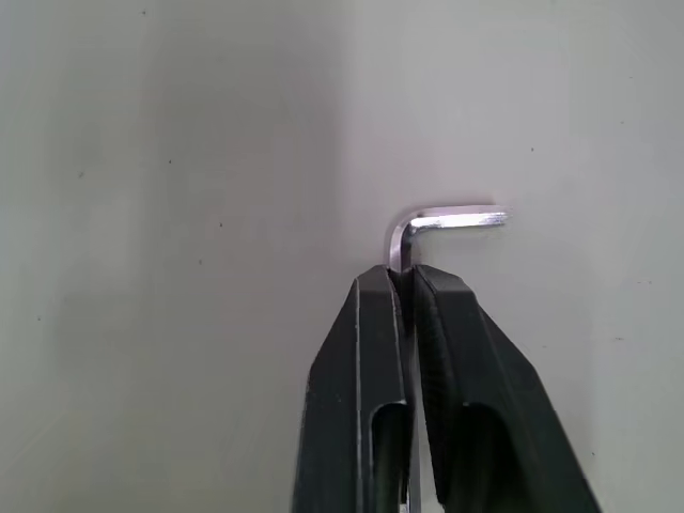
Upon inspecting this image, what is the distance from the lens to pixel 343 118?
103mm

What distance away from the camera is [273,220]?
0.333 ft

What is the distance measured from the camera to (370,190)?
0.334 feet

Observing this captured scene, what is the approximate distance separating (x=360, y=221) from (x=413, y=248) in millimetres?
14

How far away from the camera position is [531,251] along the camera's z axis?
101mm

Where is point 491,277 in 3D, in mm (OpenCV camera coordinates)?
(37, 5, 100)

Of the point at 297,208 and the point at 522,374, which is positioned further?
the point at 297,208

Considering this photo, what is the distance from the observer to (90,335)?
9.9 cm

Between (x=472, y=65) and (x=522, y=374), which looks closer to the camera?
(x=522, y=374)

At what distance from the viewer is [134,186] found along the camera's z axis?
0.333 ft

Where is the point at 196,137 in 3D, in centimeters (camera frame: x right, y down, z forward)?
(-3.4, -2.9, 10.2)

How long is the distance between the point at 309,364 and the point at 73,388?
56 millimetres

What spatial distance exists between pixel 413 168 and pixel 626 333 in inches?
2.55

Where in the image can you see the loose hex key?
(444,224)

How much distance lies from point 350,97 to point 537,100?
0.151 feet

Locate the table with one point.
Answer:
(161, 214)

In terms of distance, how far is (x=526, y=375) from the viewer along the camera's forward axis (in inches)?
2.50

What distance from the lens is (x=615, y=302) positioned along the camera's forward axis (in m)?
0.100
